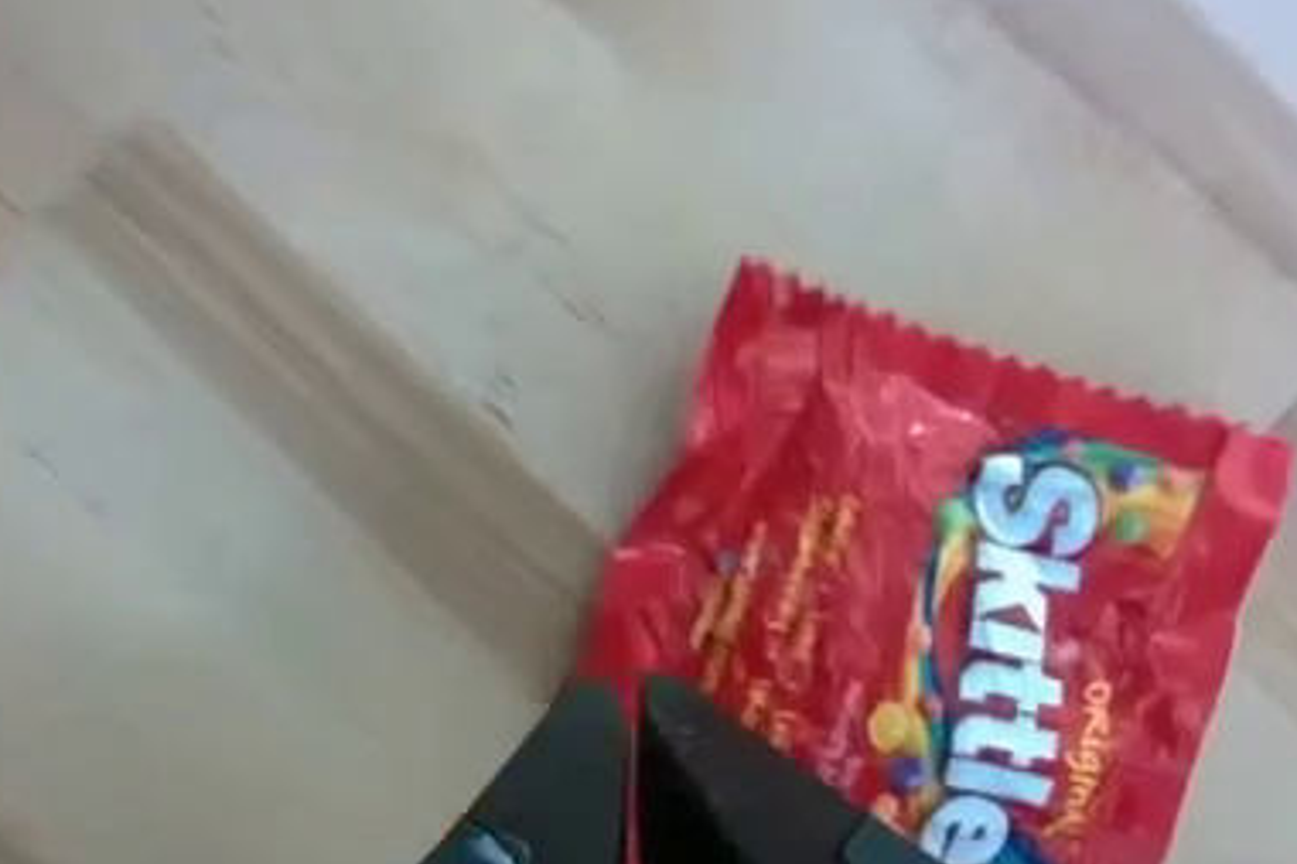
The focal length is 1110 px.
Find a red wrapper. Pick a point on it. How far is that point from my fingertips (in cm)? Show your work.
Where the fingertips would meet: at (655, 737), depth ≈ 10.9 cm
Red wrapper: at (940, 551), depth ≈ 13.0 cm
Forward = object depth − fingertip depth = 13.0 − 10.9 = 2.1 cm
Right of the fingertips ≈ 3.6 cm
Down from the fingertips ≈ -1.8 cm
Straight-line distance = √(forward² + right² + down²) = √(2.1² + 3.6² + (-1.8)²) = 4.5 cm
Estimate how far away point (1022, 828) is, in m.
0.13
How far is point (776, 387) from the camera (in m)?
0.13
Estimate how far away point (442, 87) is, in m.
0.14
